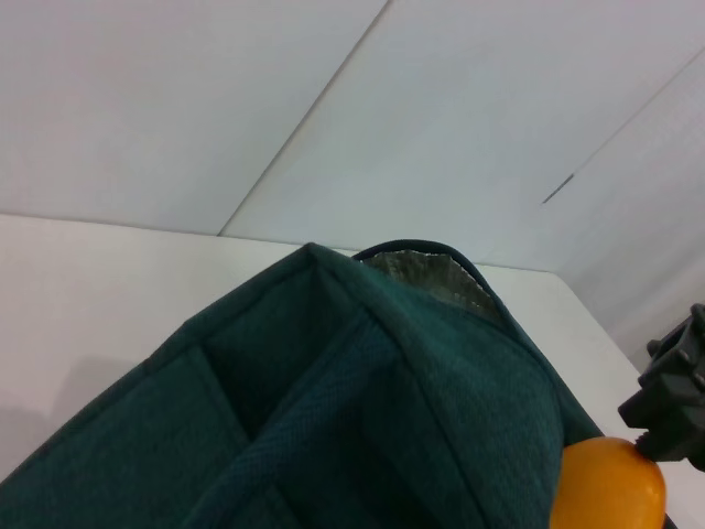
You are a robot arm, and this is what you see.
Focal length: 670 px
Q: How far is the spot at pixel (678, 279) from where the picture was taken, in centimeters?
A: 137.4 centimeters
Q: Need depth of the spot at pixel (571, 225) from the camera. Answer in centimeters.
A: 84.0 centimeters
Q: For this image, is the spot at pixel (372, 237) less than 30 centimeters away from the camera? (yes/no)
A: No
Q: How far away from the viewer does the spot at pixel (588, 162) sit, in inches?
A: 28.3 inches
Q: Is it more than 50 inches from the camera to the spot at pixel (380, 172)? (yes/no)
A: No
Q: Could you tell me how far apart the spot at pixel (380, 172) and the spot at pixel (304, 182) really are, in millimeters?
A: 71 millimeters
